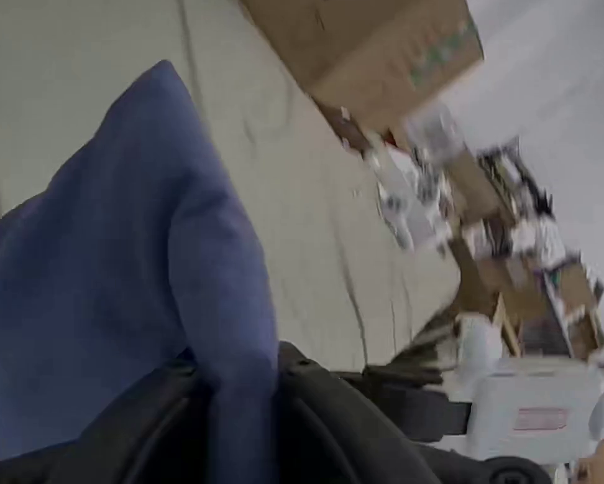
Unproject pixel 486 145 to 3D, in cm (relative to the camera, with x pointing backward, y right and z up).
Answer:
(-274.3, 161.8, 77.3)

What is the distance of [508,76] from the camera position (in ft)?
7.830

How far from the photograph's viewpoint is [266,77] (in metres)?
0.670

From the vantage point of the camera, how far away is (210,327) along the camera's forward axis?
93mm

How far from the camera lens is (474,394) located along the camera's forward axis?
211 millimetres

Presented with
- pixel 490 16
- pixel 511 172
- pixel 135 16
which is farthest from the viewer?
pixel 511 172

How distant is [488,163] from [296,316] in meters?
2.396

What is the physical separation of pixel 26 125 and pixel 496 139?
3.281m

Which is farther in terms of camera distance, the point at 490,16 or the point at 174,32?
the point at 490,16

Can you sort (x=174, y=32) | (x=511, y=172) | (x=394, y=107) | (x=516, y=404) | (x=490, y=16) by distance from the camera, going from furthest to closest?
(x=511, y=172) → (x=490, y=16) → (x=394, y=107) → (x=174, y=32) → (x=516, y=404)

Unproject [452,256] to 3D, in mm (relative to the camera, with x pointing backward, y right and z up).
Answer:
(-1115, 498, -56)

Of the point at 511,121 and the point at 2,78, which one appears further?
the point at 511,121

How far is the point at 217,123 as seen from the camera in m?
0.437

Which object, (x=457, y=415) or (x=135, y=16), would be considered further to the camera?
(x=135, y=16)

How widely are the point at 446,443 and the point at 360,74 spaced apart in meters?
0.847

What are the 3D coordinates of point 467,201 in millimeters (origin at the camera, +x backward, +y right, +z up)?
(-1671, 839, 183)

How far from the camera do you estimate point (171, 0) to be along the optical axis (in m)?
0.537

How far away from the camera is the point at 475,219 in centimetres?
163.8

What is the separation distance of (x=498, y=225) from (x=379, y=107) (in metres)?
1.038

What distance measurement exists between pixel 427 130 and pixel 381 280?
1005 mm

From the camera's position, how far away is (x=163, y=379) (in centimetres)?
8.4

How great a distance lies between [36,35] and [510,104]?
319.9 cm

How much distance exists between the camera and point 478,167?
1769 millimetres
